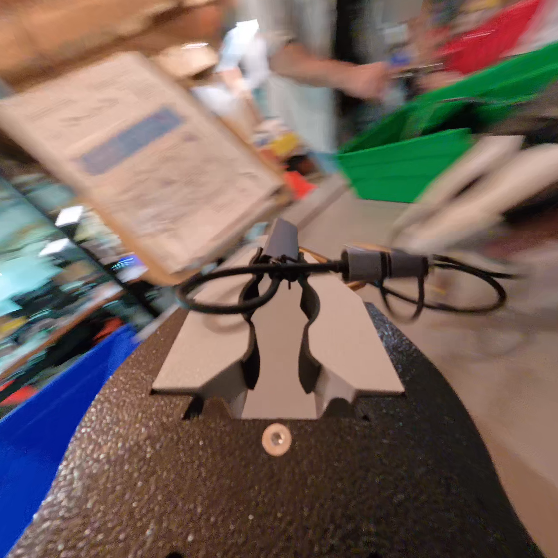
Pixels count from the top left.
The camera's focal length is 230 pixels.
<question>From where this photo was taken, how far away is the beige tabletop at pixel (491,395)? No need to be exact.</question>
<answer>I'd estimate 15 centimetres.</answer>
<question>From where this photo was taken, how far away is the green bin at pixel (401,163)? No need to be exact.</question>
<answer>I'd estimate 33 centimetres.</answer>
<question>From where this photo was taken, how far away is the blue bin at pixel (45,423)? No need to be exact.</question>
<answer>I'd estimate 32 centimetres.</answer>
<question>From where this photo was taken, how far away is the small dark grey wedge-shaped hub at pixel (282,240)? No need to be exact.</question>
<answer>I'd estimate 14 centimetres.</answer>
